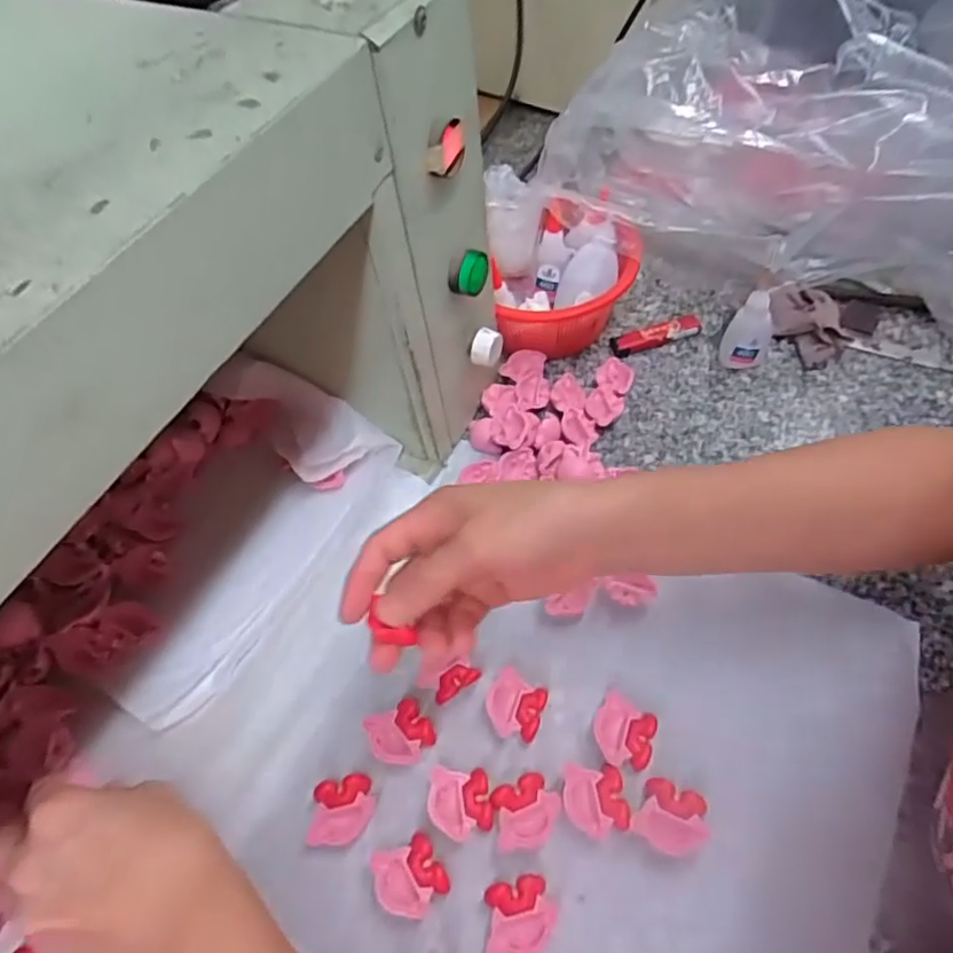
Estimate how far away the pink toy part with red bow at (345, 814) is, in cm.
35.9
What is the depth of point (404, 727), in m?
0.38
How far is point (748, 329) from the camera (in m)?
0.49
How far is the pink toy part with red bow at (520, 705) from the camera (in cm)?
38.5
